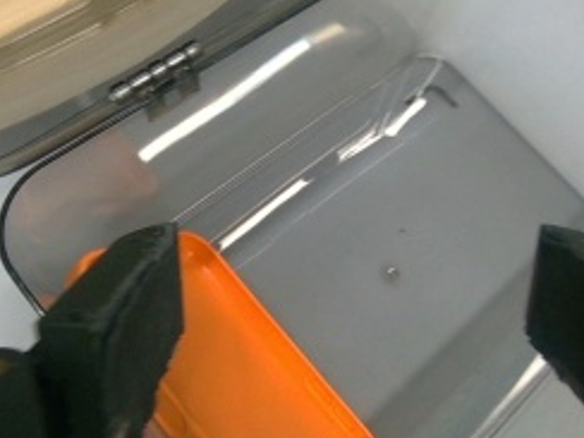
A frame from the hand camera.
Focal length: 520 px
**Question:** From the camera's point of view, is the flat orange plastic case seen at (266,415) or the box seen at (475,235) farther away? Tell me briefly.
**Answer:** Looks like the box.

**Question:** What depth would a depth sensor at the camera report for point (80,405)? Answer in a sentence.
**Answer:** The depth is 68 mm.

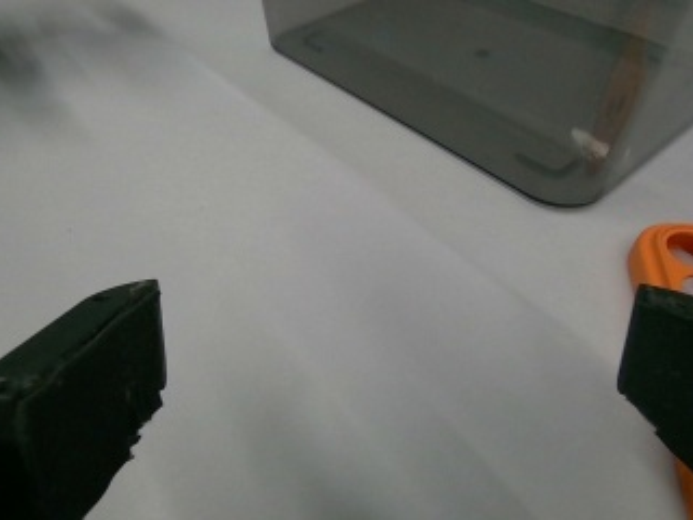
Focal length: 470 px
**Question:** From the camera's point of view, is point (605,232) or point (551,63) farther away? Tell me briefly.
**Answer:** Looks like point (551,63).

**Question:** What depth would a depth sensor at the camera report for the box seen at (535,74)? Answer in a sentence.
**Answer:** The depth is 253 mm.

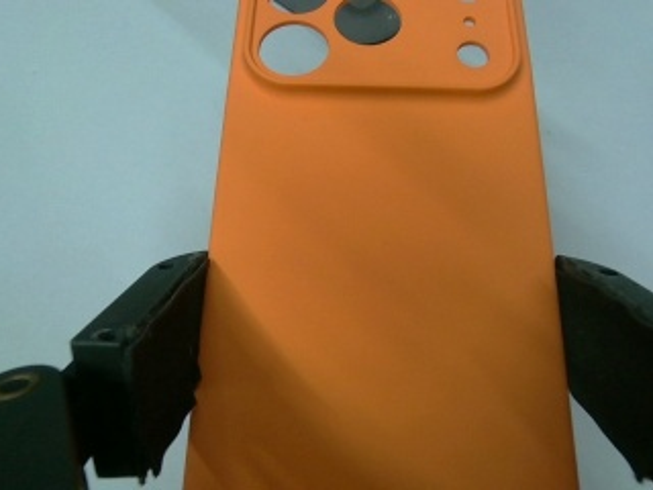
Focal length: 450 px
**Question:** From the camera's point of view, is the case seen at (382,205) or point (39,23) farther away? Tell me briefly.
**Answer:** Looks like point (39,23).

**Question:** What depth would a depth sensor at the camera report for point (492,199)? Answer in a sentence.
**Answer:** The depth is 85 mm.

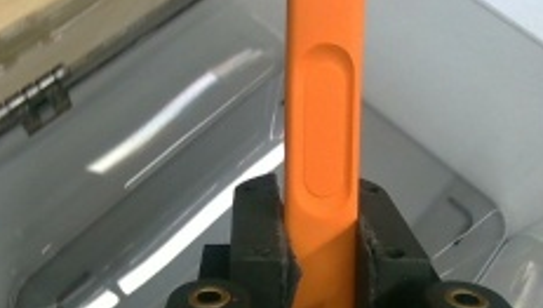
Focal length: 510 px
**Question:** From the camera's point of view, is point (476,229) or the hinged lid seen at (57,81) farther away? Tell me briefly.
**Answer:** Looks like point (476,229).

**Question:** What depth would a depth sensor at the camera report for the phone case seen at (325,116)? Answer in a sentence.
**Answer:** The depth is 87 mm.

